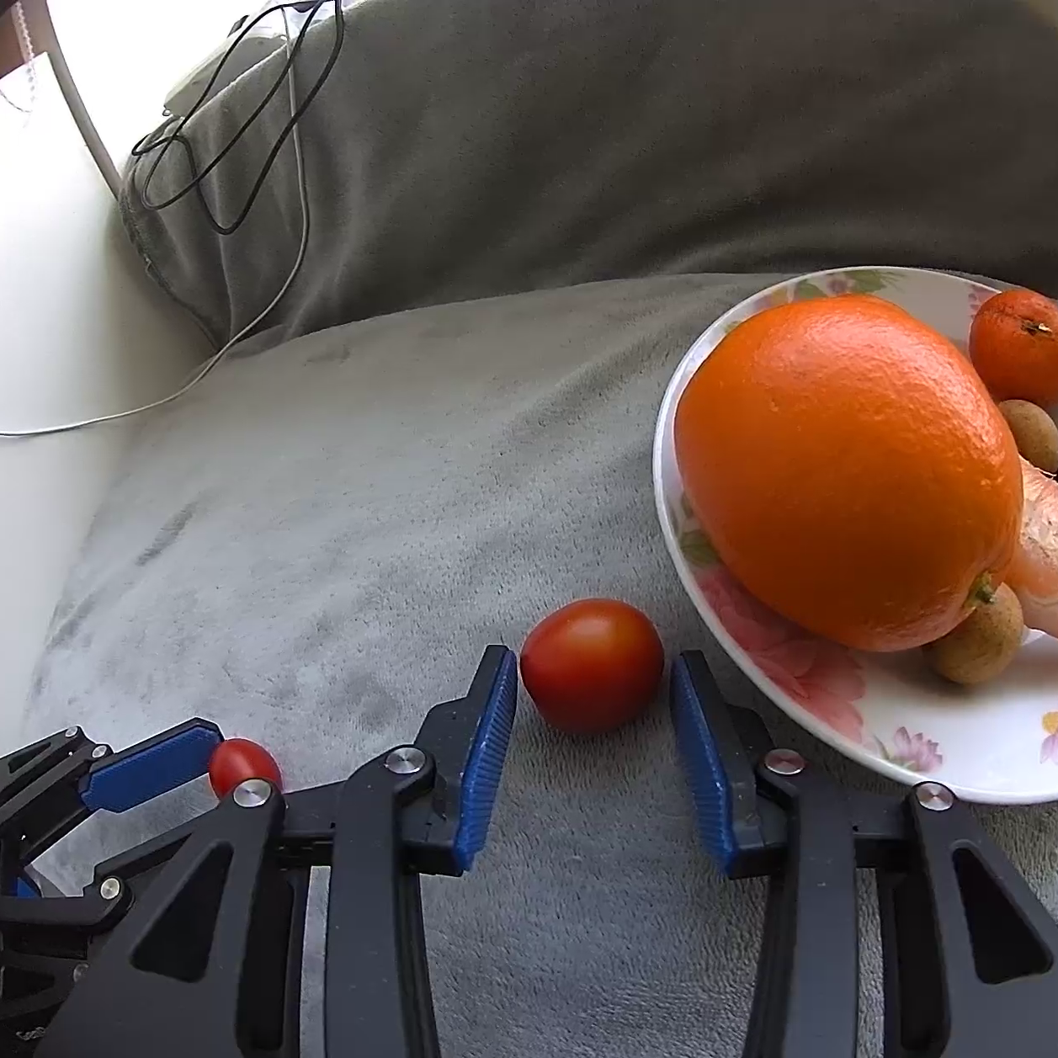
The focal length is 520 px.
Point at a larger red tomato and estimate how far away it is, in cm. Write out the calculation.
Position in the image: (591, 667)
Edge pixels: (534, 700), (654, 628)
Apparent size = √((654 − 534)² + (700 − 628)²) = 140 px
Real size ≈ 3.1 cm
Distance = focal length × real size ÷ apparent size = 520 × 3.1 ÷ 140 = 11.5 cm
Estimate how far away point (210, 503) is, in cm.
21.7
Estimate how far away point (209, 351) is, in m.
0.36
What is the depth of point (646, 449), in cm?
16.5
